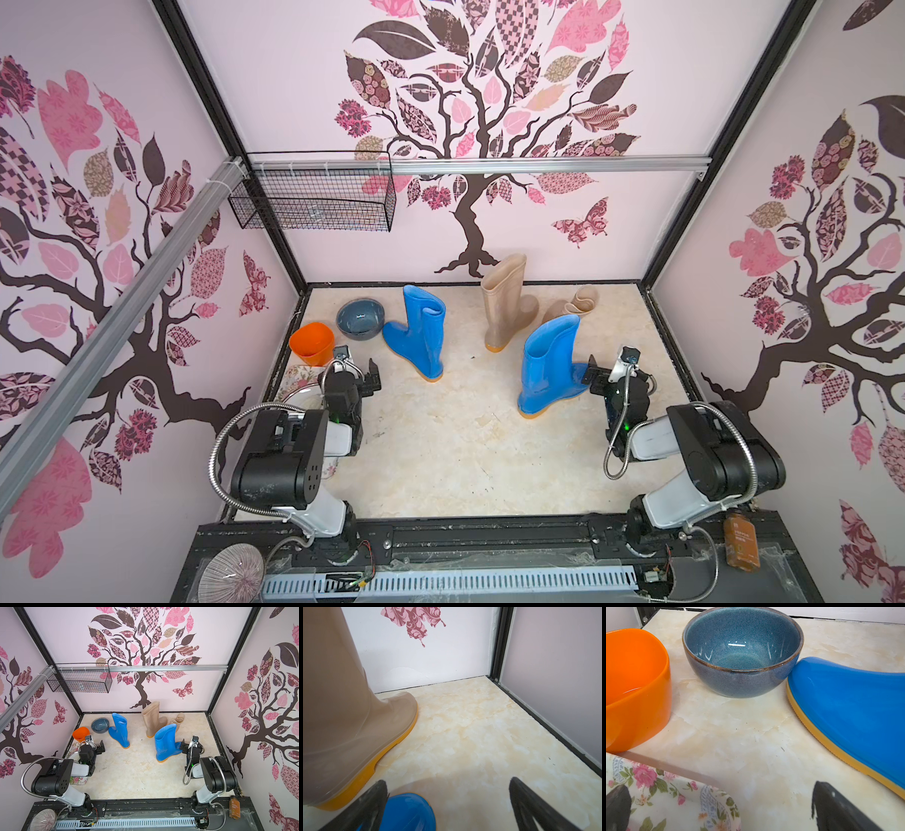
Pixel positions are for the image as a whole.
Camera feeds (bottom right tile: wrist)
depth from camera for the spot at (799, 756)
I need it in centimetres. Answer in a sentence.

The distance between the lens and the spot at (799, 756) is 21.6 centimetres.

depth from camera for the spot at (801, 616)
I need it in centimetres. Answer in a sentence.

The distance between the lens and the spot at (801, 616) is 42.4 centimetres.

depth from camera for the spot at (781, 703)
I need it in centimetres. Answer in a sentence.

The distance between the lens and the spot at (781, 703) is 25.3 centimetres.

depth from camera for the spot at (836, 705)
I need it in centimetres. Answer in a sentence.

The distance between the lens and the spot at (836, 705) is 20.6 centimetres.

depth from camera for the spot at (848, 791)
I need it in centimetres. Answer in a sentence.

The distance between the lens and the spot at (848, 791) is 20.4 centimetres.

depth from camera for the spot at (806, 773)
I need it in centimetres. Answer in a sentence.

The distance between the lens and the spot at (806, 773) is 20.7 centimetres.

